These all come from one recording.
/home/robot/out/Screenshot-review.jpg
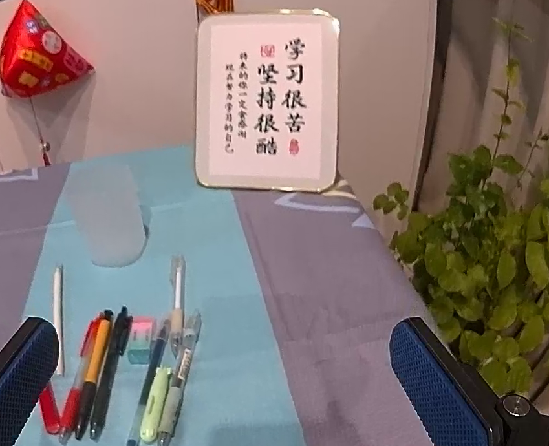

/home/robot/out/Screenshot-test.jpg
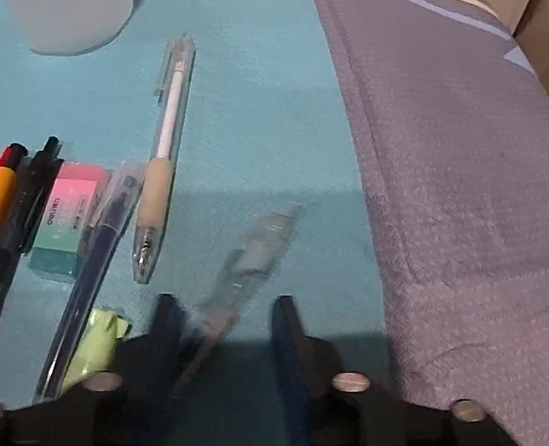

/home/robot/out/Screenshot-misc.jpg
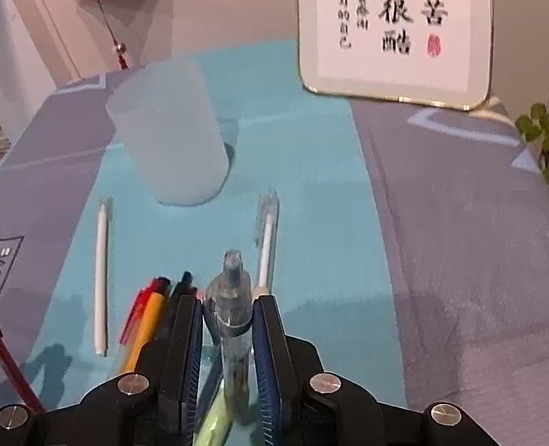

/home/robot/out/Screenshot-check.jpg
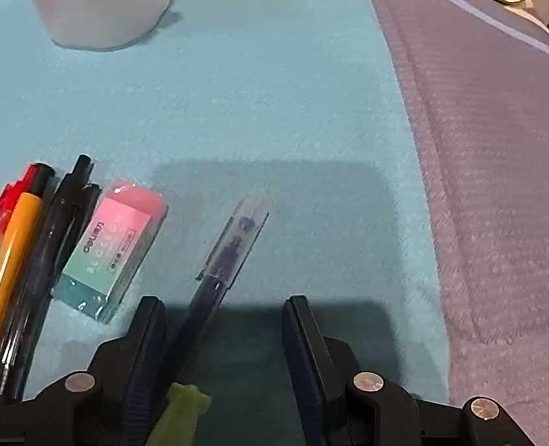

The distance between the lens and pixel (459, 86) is 0.18 m.
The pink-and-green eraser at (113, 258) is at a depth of 0.12 m.
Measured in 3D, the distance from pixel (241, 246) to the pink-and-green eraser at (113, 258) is 0.04 m.
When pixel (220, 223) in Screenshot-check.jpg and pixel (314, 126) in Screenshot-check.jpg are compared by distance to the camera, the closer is pixel (220, 223) in Screenshot-check.jpg.
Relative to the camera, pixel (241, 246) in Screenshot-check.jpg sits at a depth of 0.14 m.
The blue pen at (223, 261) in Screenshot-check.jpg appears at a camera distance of 0.13 m.
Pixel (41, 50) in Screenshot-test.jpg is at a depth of 0.19 m.
